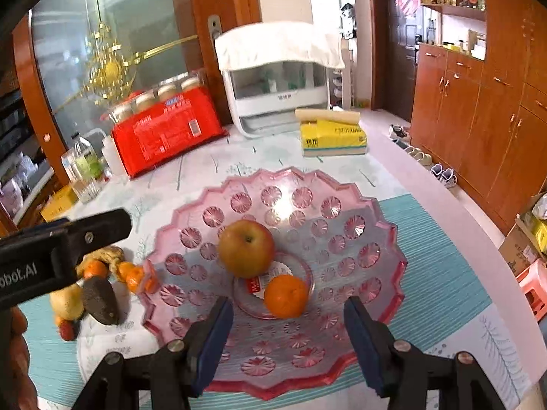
the orange z distance from camera (centimeters) = 21.7
width of the apple in scene (centimeters) = 6.3
the dark avocado depth value (centimeters) = 22.1
